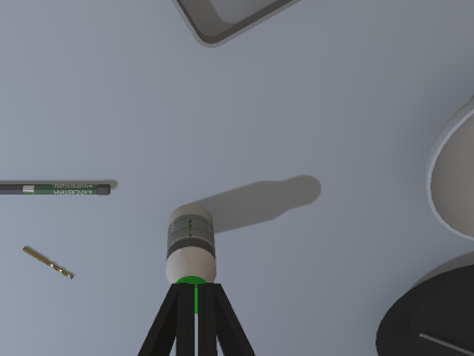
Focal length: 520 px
How far ahead of the fingertips is the pencil, measured along the gripper's pointing direction? No need to be exact. 30 centimetres
Which is closer to the manipulator's fingertips, the drill bit at 45,261 or the bottle? The bottle
Which way should I jog the tool to line it up with the spot at pixel 46,220, left or right? Left
Is the pencil to the gripper's left or to its right? Left
left or right of the gripper, the spot at pixel 70,180? Left
How far is it, along the gripper's heading, from the fingertips to the spot at pixel 324,153? No need to be exact. 32 centimetres
lateral delta fingertips to the spot at pixel 324,153
No need to be exact. Right by 12 centimetres
